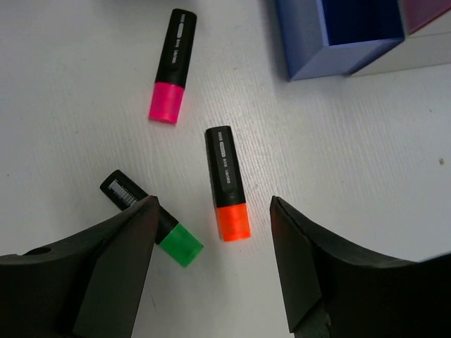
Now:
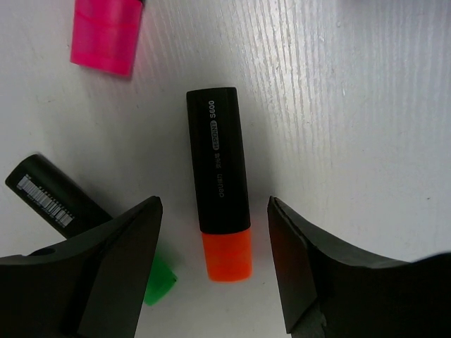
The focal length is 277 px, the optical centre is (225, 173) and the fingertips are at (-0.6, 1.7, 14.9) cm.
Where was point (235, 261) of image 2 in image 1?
[237, 225]
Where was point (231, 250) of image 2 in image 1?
[235, 216]
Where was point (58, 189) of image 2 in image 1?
[131, 187]
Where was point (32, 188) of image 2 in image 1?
[118, 187]
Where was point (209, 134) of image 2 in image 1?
[219, 149]
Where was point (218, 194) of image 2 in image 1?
[226, 182]
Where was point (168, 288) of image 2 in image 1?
[198, 252]
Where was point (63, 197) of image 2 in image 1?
[134, 192]
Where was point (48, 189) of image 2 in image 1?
[126, 187]
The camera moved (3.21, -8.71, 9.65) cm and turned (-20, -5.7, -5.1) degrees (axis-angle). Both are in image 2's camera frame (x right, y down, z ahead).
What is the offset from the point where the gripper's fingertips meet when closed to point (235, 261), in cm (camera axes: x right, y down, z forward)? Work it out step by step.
In image 1: (237, 225)
Lens distortion: small
Corrected for the turn = (237, 225) rotated by (20, 5.7, 5.1) degrees = (265, 130)
Shift in y = 130 - 261 = -131 px
Pixels from centre = 130 - 173 = -43 px
Depth = (focal length * move down - pixels from centre * move ahead) / shift = (277 * (-8.71) - (-43) * 9.65) / (-131) = (-2412.67 - (-414.95)) / (-131) = -1997.72 / (-131) = 15.2 cm
Right of the camera = (x - centre x) * depth / focal length = (235 - 225) * 15.2 / 277 = 0.5 cm
Down from the camera = (y - centre y) * depth / focal length = (261 - 173) * 15.2 / 277 = 4.8 cm
Offset = (right, down, depth) - fingertips = (0.5, 4.8, 15.2) - (-0.6, 1.7, 14.9) = (1.1, 3.1, 0.3) cm
If I closed now, would that point be between the fingertips? no
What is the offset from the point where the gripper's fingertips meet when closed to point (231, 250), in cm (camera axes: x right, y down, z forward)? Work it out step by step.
In image 1: (235, 216)
Lens distortion: small
Corrected for the turn = (235, 216) rotated by (20, 5.7, 5.1) degrees = (264, 120)
Shift in y = 120 - 250 = -130 px
Pixels from centre = 120 - 173 = -53 px
Depth = (focal length * move down - pixels from centre * move ahead) / shift = (277 * (-8.71) - (-53) * 9.65) / (-130) = (-2412.67 - (-511.45)) / (-130) = -1901.22 / (-130) = 14.6 cm
Right of the camera = (x - centre x) * depth / focal length = (231 - 225) * 14.6 / 277 = 0.3 cm
Down from the camera = (y - centre y) * depth / focal length = (250 - 173) * 14.6 / 277 = 4.1 cm
Offset = (right, down, depth) - fingertips = (0.3, 4.1, 14.6) - (-0.6, 1.7, 14.9) = (0.9, 2.4, -0.3) cm
If I closed now, would that point be between the fingertips? maybe
